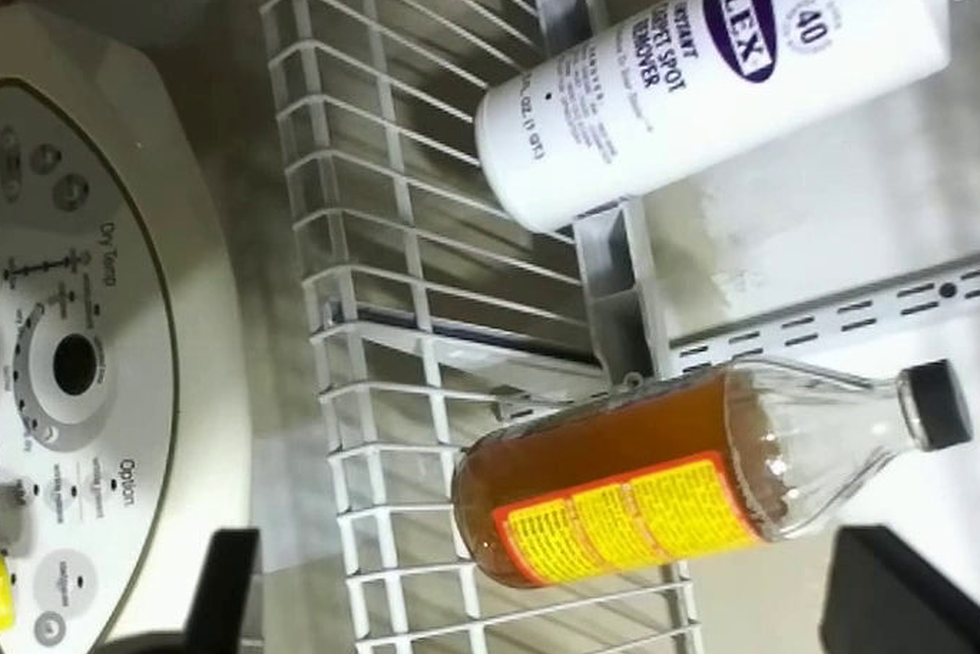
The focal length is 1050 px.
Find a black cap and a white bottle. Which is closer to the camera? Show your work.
Black cap: at (929, 379), depth: about 34.9 cm
White bottle: at (814, 27), depth: about 42.9 cm
Depths: 34.9 < 42.9
Answer: black cap
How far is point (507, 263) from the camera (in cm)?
55.4
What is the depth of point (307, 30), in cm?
44.4
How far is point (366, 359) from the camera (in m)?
0.450
